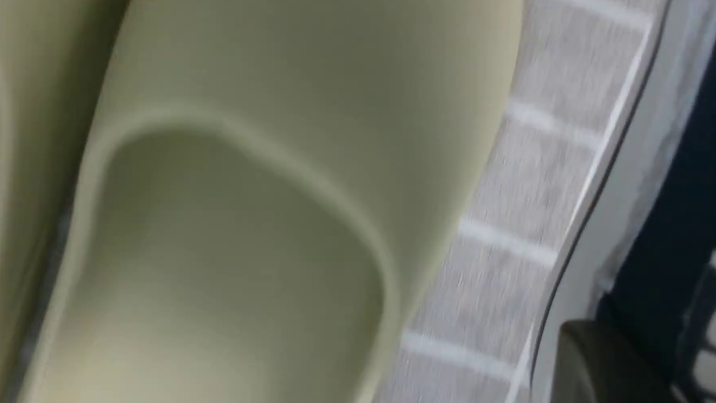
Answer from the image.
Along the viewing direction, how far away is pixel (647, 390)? 9.5 centimeters.
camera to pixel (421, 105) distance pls 17.5 centimeters.
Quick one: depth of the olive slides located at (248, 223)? 21.7 centimeters.
